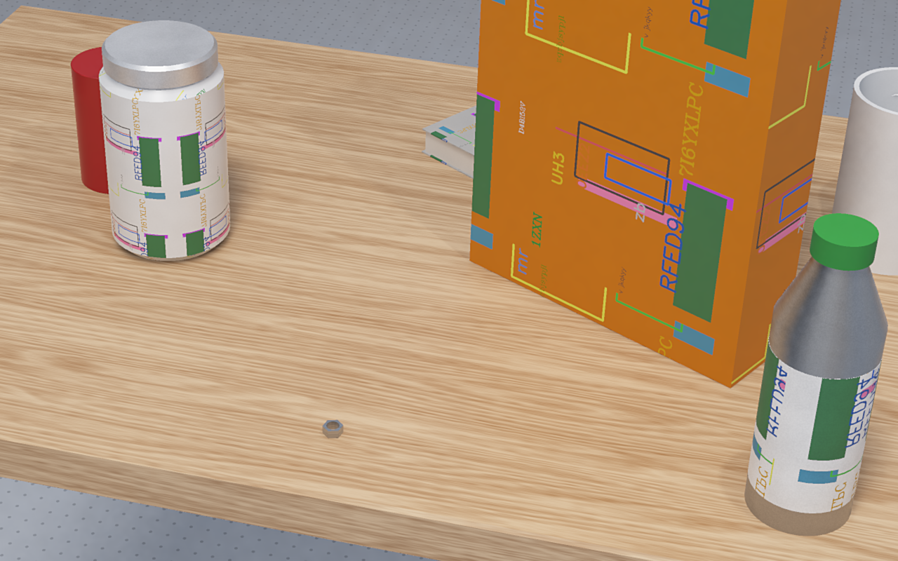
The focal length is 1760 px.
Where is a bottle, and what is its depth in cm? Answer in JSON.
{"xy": [819, 383], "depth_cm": 83.2}
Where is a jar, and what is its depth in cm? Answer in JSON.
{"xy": [165, 139], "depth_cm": 102.6}
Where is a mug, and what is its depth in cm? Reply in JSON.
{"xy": [873, 163], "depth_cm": 105.7}
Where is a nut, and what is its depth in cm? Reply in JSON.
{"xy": [332, 428], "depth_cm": 94.3}
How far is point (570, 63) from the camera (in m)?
0.967
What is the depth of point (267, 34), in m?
3.509
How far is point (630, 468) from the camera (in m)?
0.923
